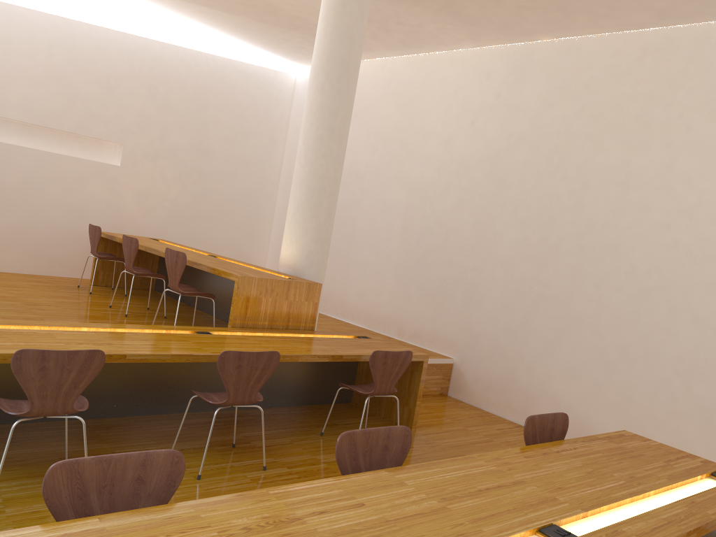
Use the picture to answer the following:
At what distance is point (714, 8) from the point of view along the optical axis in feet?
14.4

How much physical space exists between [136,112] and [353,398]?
4.49 m

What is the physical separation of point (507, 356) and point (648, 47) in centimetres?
284

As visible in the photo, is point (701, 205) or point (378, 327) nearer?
point (701, 205)

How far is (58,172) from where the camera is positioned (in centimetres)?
696

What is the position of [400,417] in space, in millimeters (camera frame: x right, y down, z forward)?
(330, 1165, 4839)

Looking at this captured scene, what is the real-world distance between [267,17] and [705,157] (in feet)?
14.9

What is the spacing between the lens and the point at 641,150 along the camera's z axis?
16.1ft

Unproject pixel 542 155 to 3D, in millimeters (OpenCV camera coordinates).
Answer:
(1669, -1019, 5594)

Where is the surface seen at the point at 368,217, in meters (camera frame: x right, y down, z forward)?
(0.12, -0.60, 7.31)

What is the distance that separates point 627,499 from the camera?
2.33 meters

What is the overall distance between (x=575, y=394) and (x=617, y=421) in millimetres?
392

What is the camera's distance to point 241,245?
8.59 meters

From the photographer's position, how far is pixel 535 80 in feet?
18.8

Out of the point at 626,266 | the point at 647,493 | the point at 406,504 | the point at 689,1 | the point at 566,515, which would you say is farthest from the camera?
the point at 626,266

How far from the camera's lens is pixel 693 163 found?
181 inches

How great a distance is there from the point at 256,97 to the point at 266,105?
183mm

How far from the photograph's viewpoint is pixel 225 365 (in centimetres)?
328

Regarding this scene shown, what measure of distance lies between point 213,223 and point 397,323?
9.97ft

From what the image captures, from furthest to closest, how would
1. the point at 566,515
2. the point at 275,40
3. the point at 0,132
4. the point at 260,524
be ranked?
the point at 275,40 > the point at 0,132 > the point at 566,515 > the point at 260,524

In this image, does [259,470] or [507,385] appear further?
[507,385]

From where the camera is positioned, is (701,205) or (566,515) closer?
(566,515)

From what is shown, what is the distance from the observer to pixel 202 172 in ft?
26.5
